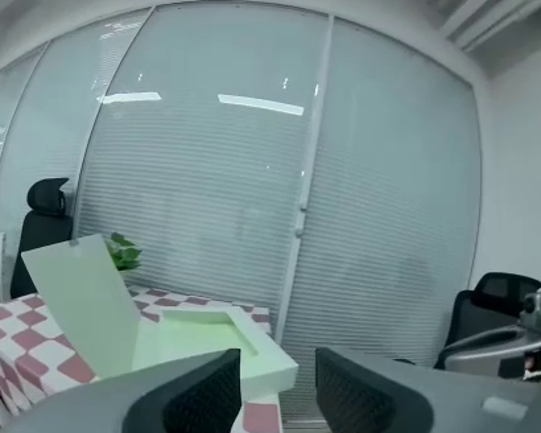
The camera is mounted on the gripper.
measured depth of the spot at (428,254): 835 mm.
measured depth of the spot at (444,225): 856 mm.
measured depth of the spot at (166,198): 806 mm.
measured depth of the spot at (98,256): 326 mm.
